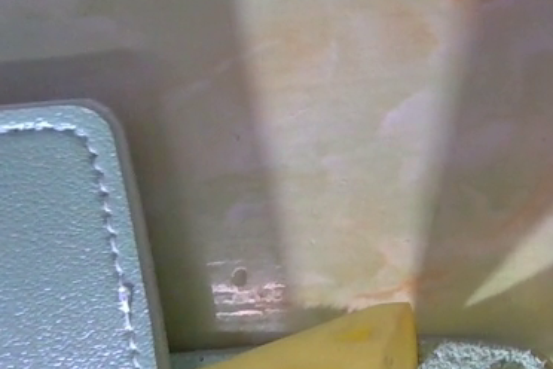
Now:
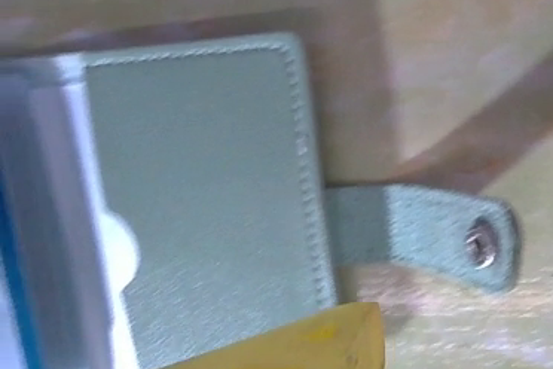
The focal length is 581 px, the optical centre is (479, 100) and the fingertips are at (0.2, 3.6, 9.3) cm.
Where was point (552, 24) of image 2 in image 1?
[504, 52]
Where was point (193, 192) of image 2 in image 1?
out of view
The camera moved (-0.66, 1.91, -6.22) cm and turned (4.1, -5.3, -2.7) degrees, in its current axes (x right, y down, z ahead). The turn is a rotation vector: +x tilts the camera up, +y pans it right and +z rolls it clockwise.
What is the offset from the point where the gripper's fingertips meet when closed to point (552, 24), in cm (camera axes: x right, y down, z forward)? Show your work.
In image 1: (504, 52)
Lens distortion: small
Without the rotation = (504, 52) rotated by (-4.1, 5.3, 2.7) degrees = (559, 96)
Shift in y = 96 − 24 = 72 px
Pixels from centre = 96 − 100 = -4 px
Depth = (focal length × move down − pixels from centre × move ahead) / shift = (581 × 1.91 − (-4) × (-6.22)) / 72 = (1109.71 − 24.88) / 72 = 1084.83 / 72 = 15.1 cm
Right of the camera = (x − centre x) × depth / focal length = (552 − 479) × 15.1 / 581 = 1.9 cm
Down from the camera = (y − centre y) × depth / focal length = (24 − 100) × 15.1 / 581 = -2.0 cm
Offset = (right, down, depth) − fingertips = (1.9, -2.0, 15.1) − (0.2, 3.6, 9.3) = (1.7, -5.6, 5.8) cm
Would closing now pinch that exact spot? no
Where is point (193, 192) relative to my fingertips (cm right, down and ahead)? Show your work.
In image 1: out of view, so can't triangulate
Depth by eye ≈ 15.0 cm
Right of the camera = (x − centre x) × depth / focal length = (193 − 479) × 15.0 / 581 = -7.4 cm
Down from the camera = (y − centre y) × depth / focal length = (192 − 100) × 15.0 / 581 = 2.4 cm
Offset = (right, down, depth) − fingertips = (-7.4, 2.4, 15.0) − (0.2, 3.6, 9.3) = (-7.6, -1.2, 5.7) cm
Would closing now pinch that exact spot? no
